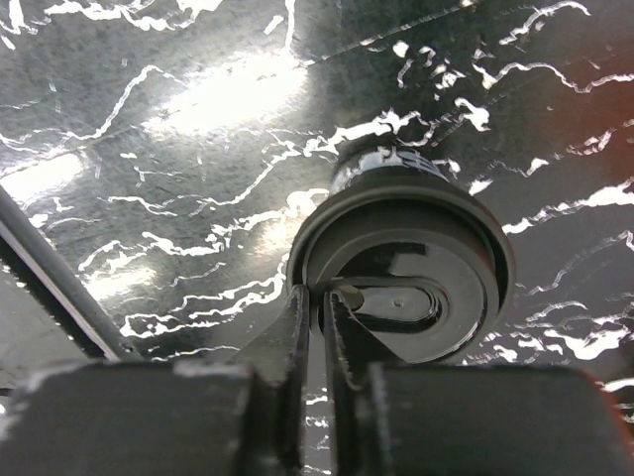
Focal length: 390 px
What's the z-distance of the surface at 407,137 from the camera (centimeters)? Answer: Approximately 21.8 cm
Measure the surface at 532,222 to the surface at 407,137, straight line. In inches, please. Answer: Approximately 3.9 in
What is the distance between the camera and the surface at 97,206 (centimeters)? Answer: Approximately 25.1 cm
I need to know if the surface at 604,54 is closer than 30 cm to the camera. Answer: Yes
